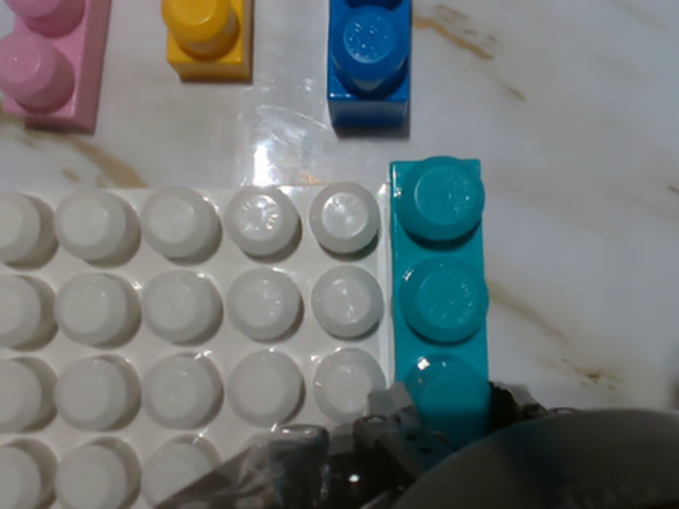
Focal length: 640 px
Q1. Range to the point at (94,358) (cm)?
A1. ~24.2 cm

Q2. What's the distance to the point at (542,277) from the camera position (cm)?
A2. ~27.3 cm

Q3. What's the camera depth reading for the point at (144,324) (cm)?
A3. ~25.1 cm

